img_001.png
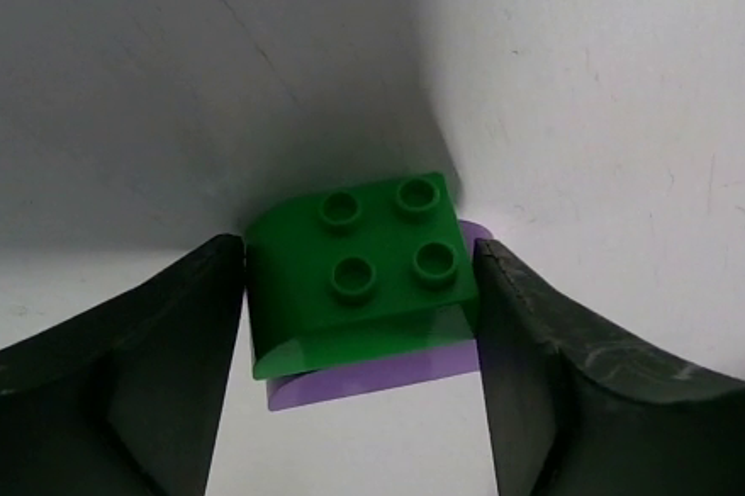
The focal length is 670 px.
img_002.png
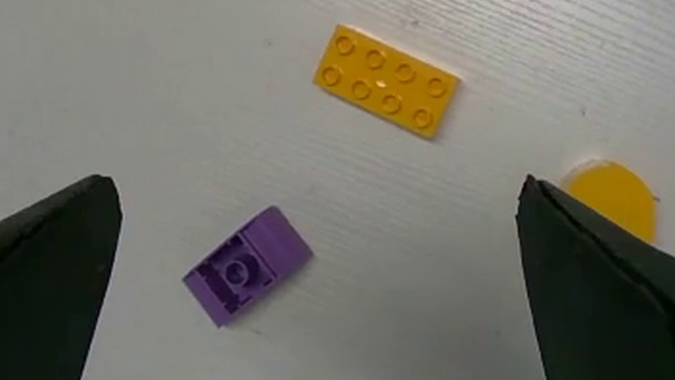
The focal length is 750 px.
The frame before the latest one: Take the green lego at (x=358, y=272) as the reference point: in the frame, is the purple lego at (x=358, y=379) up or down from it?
Down
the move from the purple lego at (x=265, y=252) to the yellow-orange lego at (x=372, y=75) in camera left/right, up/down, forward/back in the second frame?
52 mm right; 86 mm up; 10 mm back
